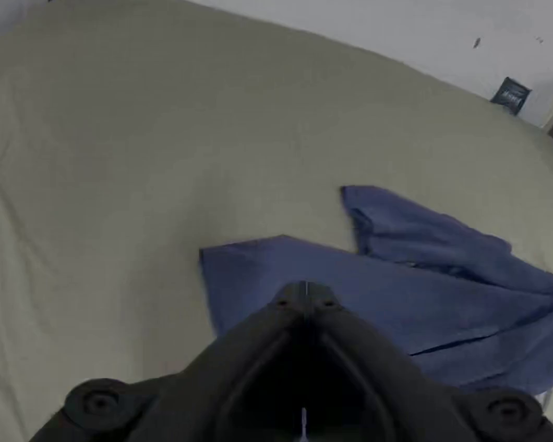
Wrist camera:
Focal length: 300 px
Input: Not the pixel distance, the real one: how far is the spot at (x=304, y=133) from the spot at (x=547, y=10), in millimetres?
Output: 1136 mm.
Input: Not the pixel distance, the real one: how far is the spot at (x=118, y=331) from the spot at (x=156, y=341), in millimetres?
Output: 38 mm.
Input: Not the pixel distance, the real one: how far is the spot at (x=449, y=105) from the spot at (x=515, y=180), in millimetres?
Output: 306 mm.
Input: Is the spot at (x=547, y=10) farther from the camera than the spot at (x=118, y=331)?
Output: Yes.
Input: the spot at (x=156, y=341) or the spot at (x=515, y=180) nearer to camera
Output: The spot at (x=156, y=341).
